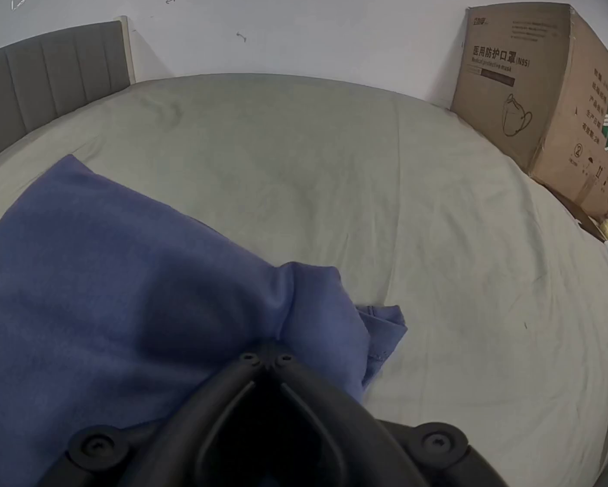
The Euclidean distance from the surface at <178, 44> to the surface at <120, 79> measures 324mm.
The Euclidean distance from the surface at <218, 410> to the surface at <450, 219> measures 245mm.
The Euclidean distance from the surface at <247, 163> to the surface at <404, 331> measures 211mm.
